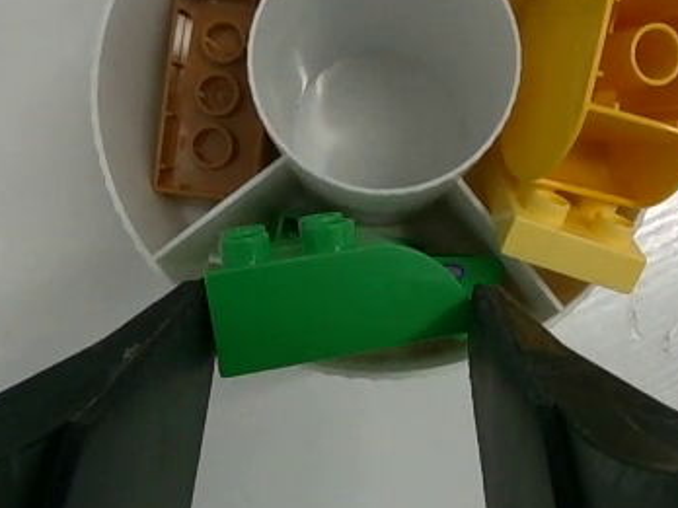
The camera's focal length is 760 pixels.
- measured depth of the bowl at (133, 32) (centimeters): 20.4
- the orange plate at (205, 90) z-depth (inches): 8.6
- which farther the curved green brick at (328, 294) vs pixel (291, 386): pixel (291, 386)
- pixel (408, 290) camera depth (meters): 0.140
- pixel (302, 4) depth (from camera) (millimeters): 187
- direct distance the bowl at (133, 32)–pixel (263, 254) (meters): 0.099
